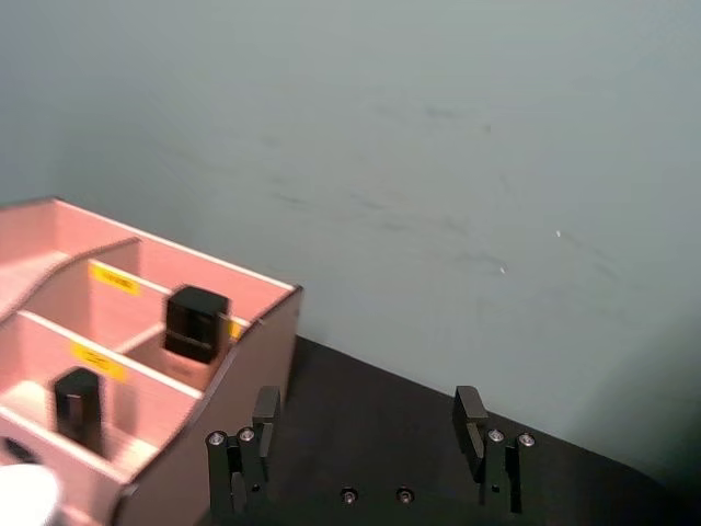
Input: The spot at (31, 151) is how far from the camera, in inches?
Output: Close to 24.6 inches.
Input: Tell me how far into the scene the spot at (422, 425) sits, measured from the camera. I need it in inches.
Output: Around 16.9 inches.
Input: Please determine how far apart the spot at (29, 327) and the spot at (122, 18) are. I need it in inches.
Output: Looks like 15.4 inches.
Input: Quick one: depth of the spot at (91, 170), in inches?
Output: It's 23.4 inches away.
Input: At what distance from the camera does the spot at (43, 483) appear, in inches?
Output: The spot at (43, 483) sits about 6.1 inches away.
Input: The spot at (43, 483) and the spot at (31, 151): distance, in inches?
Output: approx 25.0 inches
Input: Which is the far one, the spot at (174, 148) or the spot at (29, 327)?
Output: the spot at (174, 148)
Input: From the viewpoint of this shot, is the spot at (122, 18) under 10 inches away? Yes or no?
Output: No
